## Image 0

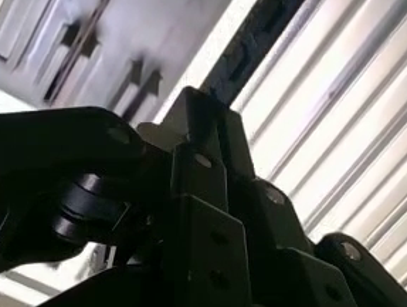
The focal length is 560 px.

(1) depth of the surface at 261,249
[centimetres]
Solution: around 11 cm
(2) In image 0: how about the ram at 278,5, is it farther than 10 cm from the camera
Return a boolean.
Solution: true
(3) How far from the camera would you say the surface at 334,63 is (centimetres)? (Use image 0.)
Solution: around 29 cm
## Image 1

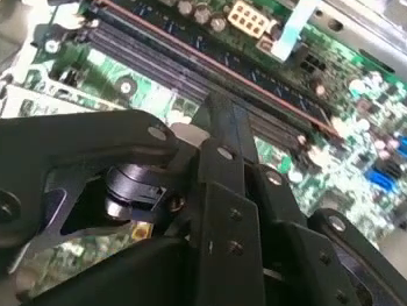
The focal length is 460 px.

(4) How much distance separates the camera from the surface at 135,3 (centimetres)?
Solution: around 21 cm
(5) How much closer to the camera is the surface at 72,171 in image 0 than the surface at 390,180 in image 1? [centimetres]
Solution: 18 cm
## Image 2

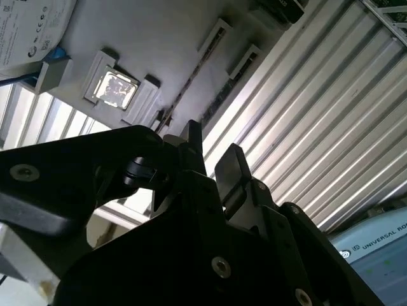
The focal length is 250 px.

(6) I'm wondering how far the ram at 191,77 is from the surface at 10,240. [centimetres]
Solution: around 22 cm
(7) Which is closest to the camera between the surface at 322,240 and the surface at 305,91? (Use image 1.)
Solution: the surface at 322,240
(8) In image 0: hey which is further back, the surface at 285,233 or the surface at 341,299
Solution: the surface at 285,233
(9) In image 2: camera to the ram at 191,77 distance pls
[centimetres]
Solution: around 25 cm
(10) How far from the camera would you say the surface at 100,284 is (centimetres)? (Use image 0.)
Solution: around 8 cm
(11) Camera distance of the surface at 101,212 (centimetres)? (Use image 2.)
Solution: around 34 cm
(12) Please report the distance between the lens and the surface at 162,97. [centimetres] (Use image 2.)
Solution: around 26 cm
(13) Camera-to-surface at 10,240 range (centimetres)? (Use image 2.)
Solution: around 6 cm
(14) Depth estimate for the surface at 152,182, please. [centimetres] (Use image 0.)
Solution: around 11 cm
